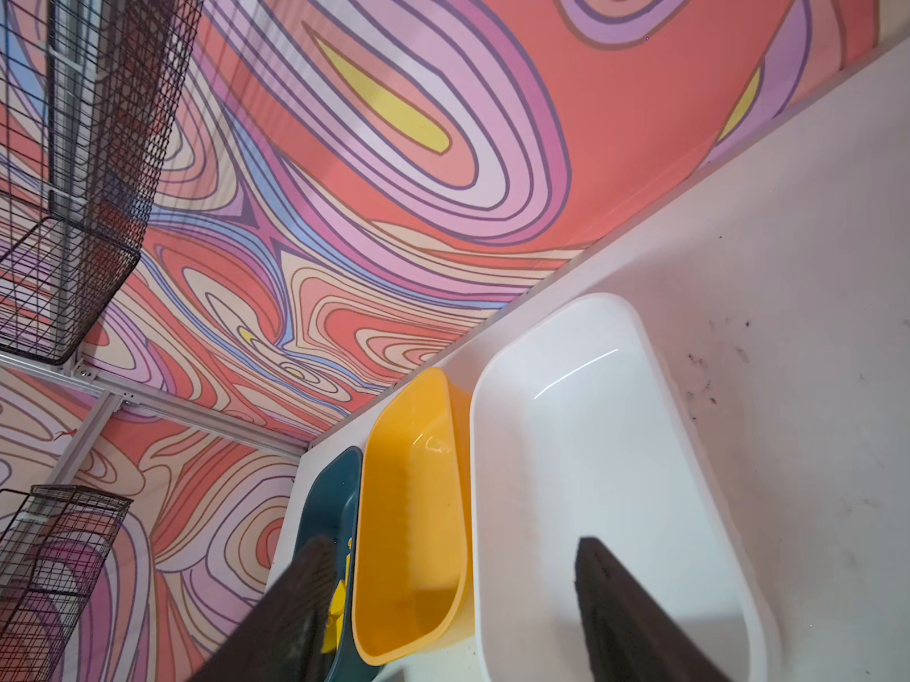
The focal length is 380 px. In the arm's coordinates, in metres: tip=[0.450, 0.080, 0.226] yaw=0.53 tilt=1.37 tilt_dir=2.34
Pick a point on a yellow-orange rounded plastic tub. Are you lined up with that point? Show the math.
Yellow-orange rounded plastic tub: pixel (415, 578)
Spot straight below the gripper: (759, 650)
Gap right in the picture: about -0.285 m
Gap up in the picture: about 0.088 m
Picture right, in the arm's axes = (cos(yaw), sin(yaw)) = (cos(0.53), sin(0.53)) = (0.863, 0.506)
Picture up, in the arm's axes = (-sin(yaw), cos(yaw)) = (-0.506, 0.863)
Move = gap right * picture right + gap up * picture up = -0.285 * (0.863, 0.506) + 0.088 * (-0.506, 0.863) = (-0.290, -0.068) m
Target = tip + move = (0.450, 0.080) + (-0.290, -0.068) = (0.160, 0.012) m
Length of the move = sqrt((-0.290)^2 + (-0.068)^2) = 0.298 m
Lined up (within 0.02 m)? 0.298 >= 0.02, so no
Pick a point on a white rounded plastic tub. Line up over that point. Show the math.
White rounded plastic tub: pixel (586, 453)
Spot straight below the gripper: (759, 650)
Gap right in the picture: about -0.060 m
Gap up in the picture: about 0.127 m
Picture right, in the arm's axes = (cos(yaw), sin(yaw)) = (cos(0.53), sin(0.53)) = (0.863, 0.506)
Picture up, in the arm's axes = (-sin(yaw), cos(yaw)) = (-0.506, 0.863)
Move = gap right * picture right + gap up * picture up = -0.060 * (0.863, 0.506) + 0.127 * (-0.506, 0.863) = (-0.116, 0.079) m
Target = tip + move = (0.450, 0.080) + (-0.116, 0.079) = (0.334, 0.159) m
Length of the move = sqrt((-0.116)^2 + 0.079^2) = 0.140 m
Already lined up (within 0.02 m)? 0.140 >= 0.02, so no
